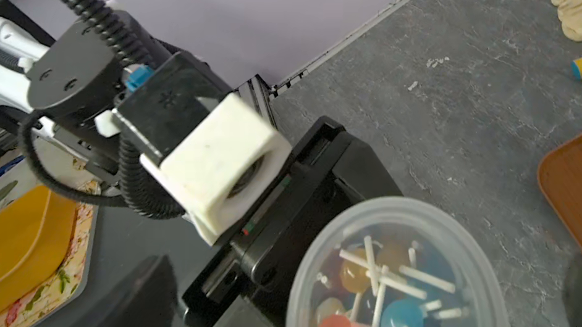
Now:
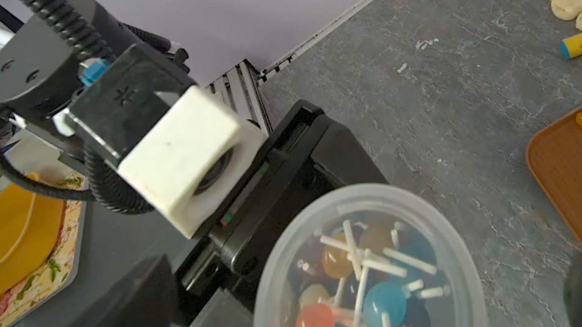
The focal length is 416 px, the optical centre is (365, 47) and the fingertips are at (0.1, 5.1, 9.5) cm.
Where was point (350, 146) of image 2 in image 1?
[371, 161]
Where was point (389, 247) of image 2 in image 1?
[406, 264]
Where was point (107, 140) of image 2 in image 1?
[150, 140]
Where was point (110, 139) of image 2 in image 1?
[153, 139]
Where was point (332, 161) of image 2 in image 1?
[353, 176]
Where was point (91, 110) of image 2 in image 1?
[137, 111]
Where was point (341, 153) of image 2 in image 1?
[362, 168]
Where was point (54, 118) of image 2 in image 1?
[96, 121]
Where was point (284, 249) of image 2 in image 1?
[314, 256]
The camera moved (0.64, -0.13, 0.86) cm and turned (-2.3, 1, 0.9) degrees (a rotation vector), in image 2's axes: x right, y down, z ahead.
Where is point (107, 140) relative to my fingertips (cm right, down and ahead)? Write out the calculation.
In image 1: (150, 140)
Lens distortion: small
With the camera's turn undone = (150, 140) rotated by (2.3, -1, -0.9) degrees = (144, 127)
Disparity in x = 144 - 107 = 37 px
Pixels from centre = 144 - 365 = -221 px
Depth = (focal length × move right - pixels from centre × move ahead) / disparity = (416 × 0.64 - (-221) × 0.86) / 37 = (266.24 - (-190.06)) / 37 = 456.3 / 37 = 12.3 cm
Right of the camera ≈ -7.7 cm
Down from the camera ≈ 2.6 cm
From the fingertips = (right, down, depth) - fingertips = (-7.7, 2.6, 12.3) - (0.1, 5.1, 9.5) = (-7.8, -2.5, 2.8) cm
Between the fingers? no
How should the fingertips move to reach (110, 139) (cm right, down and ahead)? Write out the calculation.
In image 1: (153, 139)
Lens distortion: small
With the camera's turn undone = (153, 139) rotated by (2.3, -1, -0.9) degrees = (147, 126)
Disparity in x = 147 - 110 = 37 px
Pixels from centre = 147 - 365 = -218 px
Depth = (focal length × move right - pixels from centre × move ahead) / disparity = (416 × 0.64 - (-218) × 0.86) / 37 = (266.24 - (-187.48)) / 37 = 453.72 / 37 = 12.3 cm
Right of the camera ≈ -7.6 cm
Down from the camera ≈ 2.5 cm
From the fingertips = (right, down, depth) - fingertips = (-7.6, 2.5, 12.3) - (0.1, 5.1, 9.5) = (-7.7, -2.6, 2.8) cm
Between the fingers? no
